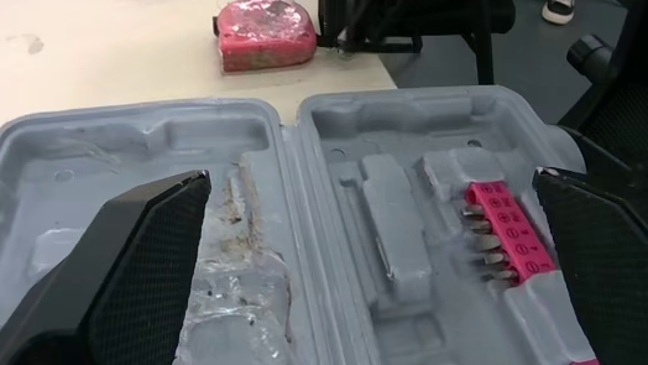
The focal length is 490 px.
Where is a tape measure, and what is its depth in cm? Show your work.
Pixel: (267, 31)
Opposite edges: (218, 38), (314, 27)
Span in pixels = sqrt((314 - 218)^2 + (38 - 27)^2) = 97 px
True span: about 5.8 cm
Distance = focal length * true span / span in pixels = 490 * 5.8 / 97 = 29.3 cm
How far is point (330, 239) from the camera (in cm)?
18.3
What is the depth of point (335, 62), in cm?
30.6
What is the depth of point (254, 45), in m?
0.285
